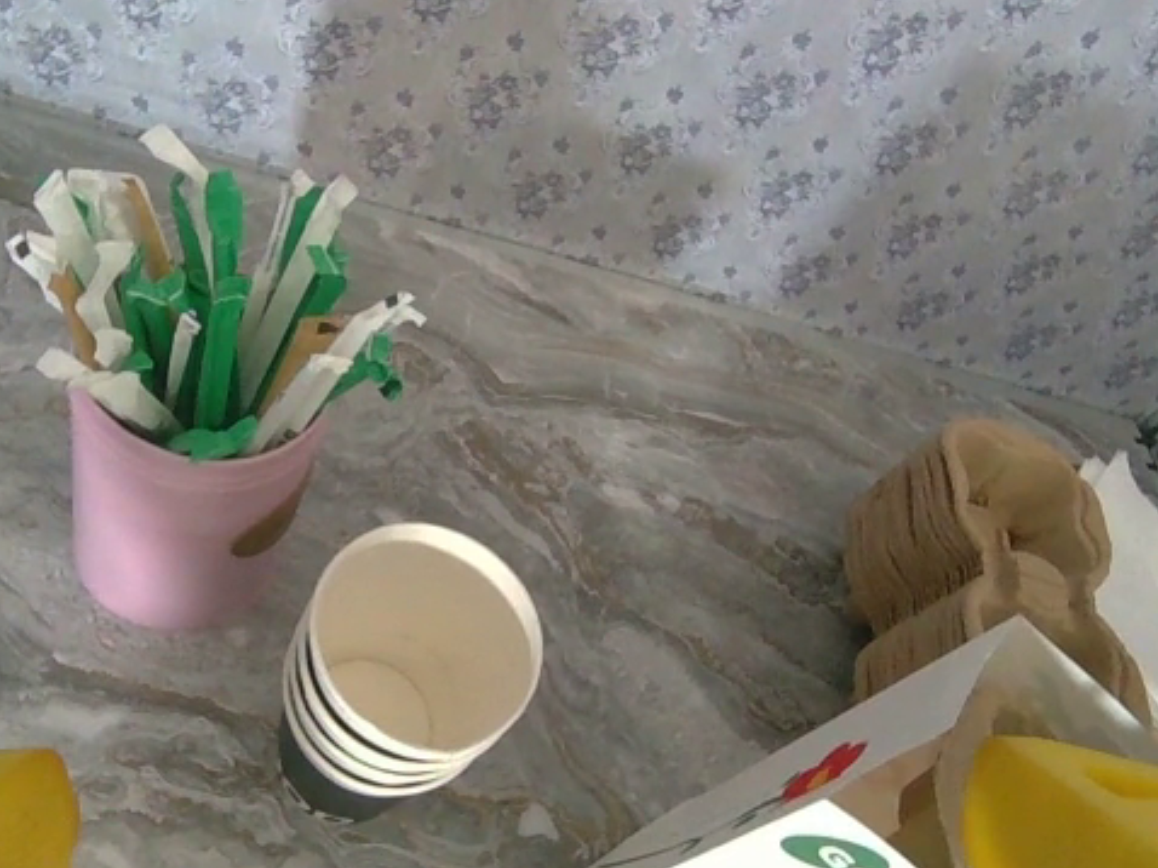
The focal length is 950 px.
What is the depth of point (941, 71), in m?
0.63
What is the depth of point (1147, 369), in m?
0.86
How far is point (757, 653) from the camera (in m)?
0.59
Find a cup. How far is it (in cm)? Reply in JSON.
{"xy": [180, 534], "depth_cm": 40.1}
